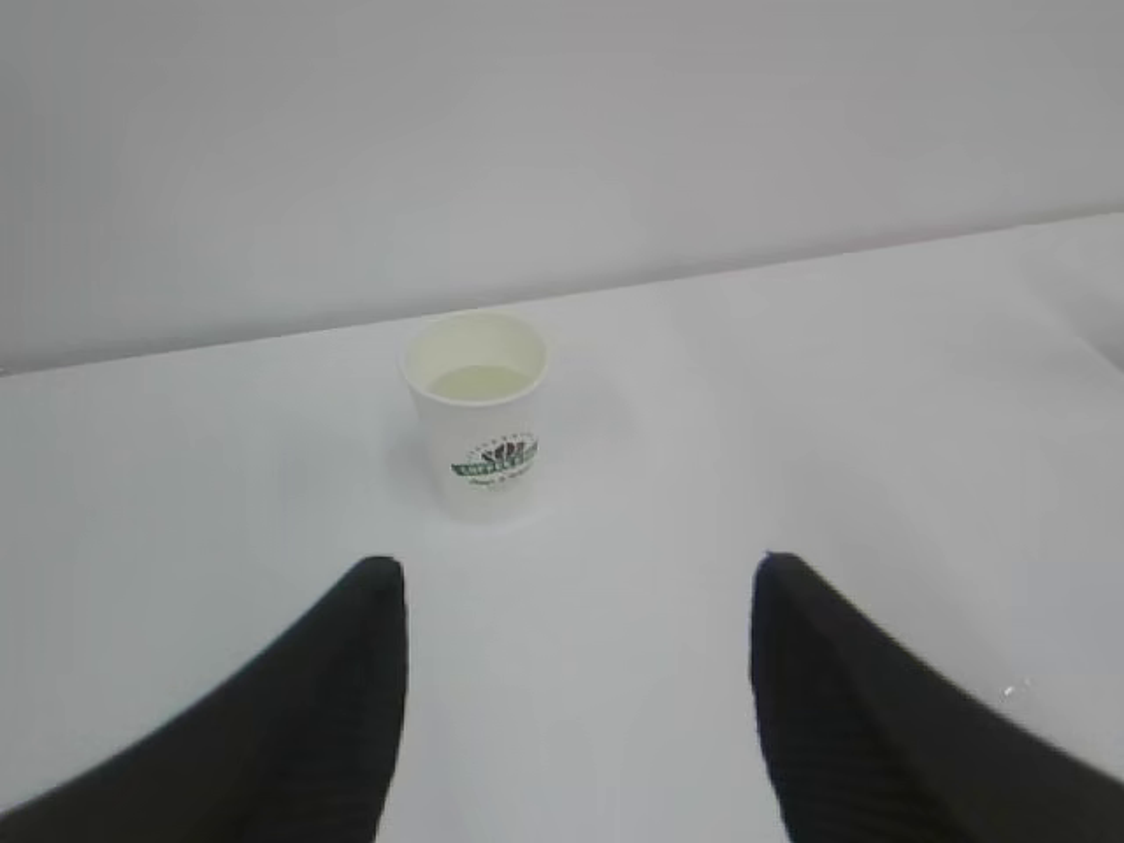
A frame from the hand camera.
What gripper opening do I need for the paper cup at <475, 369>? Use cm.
Width-wise, the paper cup at <475, 369> comes in at 6.3 centimetres.

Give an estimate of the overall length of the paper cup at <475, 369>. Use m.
The estimated length of the paper cup at <475, 369> is 0.126 metres.

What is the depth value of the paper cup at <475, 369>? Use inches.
The range from the camera to the paper cup at <475, 369> is 20.6 inches.

